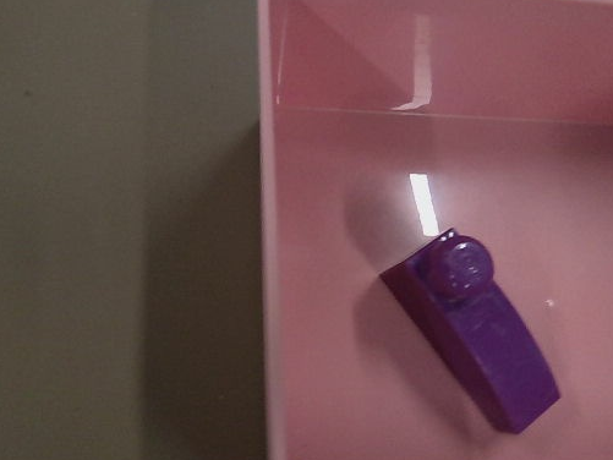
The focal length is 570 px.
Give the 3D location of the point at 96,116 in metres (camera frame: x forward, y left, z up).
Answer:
(0.294, 0.110, 0.059)

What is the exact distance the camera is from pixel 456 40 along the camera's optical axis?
10.29 inches

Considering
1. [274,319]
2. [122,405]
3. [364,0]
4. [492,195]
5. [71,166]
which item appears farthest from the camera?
[492,195]

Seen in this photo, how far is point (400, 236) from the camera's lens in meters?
0.303

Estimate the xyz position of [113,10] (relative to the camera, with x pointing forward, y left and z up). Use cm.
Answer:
(31.1, 10.7, 12.2)

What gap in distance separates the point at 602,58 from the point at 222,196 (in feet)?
0.653

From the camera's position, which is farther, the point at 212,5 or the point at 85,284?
the point at 212,5

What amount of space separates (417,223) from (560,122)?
112 mm

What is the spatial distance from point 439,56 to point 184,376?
0.640 feet

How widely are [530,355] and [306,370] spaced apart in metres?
0.104

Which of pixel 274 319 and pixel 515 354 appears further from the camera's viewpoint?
pixel 515 354

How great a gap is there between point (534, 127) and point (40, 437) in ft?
1.003

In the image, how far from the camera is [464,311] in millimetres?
258

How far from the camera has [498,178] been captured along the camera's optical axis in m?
0.322

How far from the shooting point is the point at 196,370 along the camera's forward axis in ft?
0.889

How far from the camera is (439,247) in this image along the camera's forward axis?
0.249 metres

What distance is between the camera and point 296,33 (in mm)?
251

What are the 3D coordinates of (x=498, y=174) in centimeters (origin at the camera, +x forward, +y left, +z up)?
(32.2, -10.7, 3.1)

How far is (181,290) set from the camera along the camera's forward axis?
279 mm

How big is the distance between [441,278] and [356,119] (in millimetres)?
111

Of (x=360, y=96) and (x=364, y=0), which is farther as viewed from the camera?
(x=360, y=96)

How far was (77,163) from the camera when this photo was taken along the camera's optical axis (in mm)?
287

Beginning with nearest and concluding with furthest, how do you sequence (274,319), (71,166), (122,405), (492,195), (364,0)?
(274,319)
(364,0)
(122,405)
(71,166)
(492,195)
